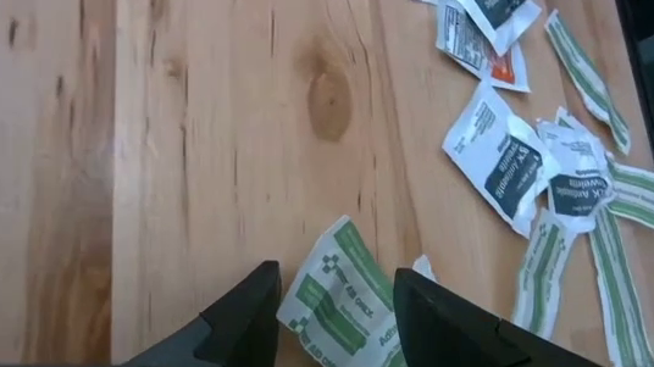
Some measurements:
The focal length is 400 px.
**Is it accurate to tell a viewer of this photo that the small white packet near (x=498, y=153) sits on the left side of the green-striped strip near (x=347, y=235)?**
No

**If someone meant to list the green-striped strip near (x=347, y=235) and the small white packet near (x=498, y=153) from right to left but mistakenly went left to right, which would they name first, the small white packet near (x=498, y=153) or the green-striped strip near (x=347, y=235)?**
The green-striped strip

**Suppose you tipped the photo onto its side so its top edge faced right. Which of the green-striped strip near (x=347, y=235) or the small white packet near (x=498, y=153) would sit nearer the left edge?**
The green-striped strip

